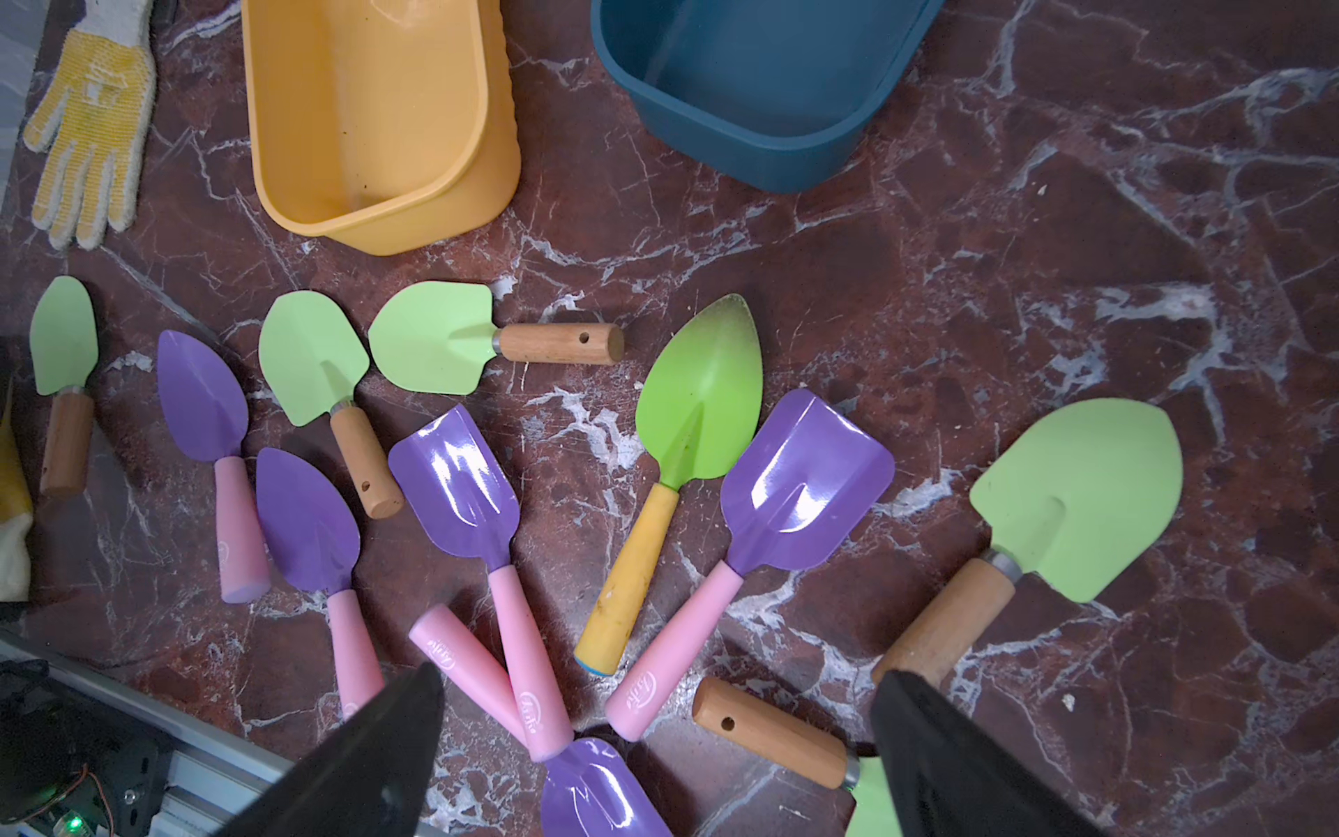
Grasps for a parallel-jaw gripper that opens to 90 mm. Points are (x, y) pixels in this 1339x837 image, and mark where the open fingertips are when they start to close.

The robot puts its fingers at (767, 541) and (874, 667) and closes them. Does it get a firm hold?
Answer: No

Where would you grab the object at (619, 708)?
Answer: [[707, 542], [762, 591]]

